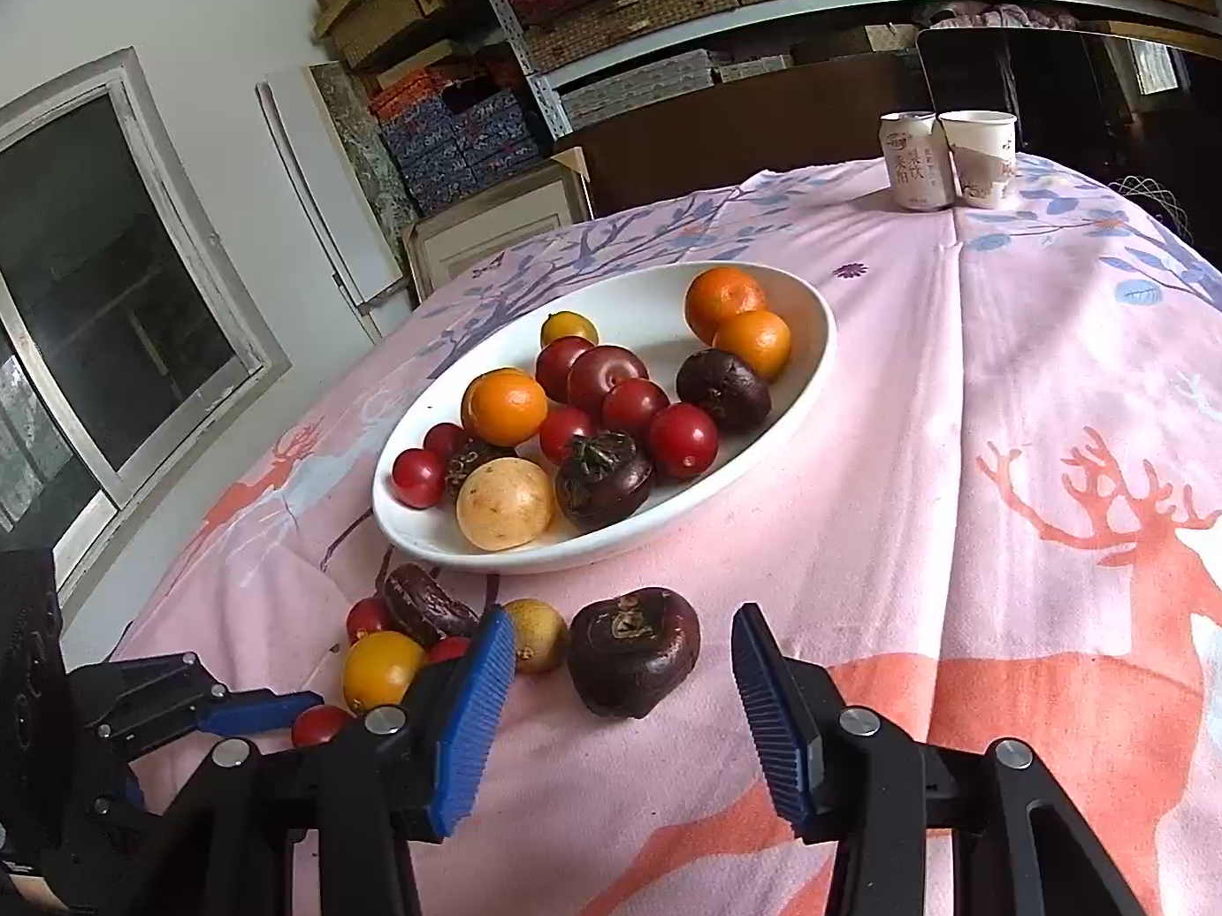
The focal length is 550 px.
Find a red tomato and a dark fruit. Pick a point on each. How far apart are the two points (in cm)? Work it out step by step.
Red tomato: pixel (683, 438), depth ≈ 21.4 cm
Dark fruit: pixel (717, 382), depth ≈ 21.5 cm
Gap across the image ≈ 2.7 cm
Depth gap = 21.5 − 21.4 = 0.1 cm
Straight-line distance = √(gap across the image² + depth gap²) = √(2.7² + 0.1²) = 2.7 cm
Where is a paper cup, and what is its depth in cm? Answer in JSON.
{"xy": [977, 134], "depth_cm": 31.5}
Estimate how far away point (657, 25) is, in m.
0.929
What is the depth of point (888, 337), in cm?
26.6
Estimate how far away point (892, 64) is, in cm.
79.9
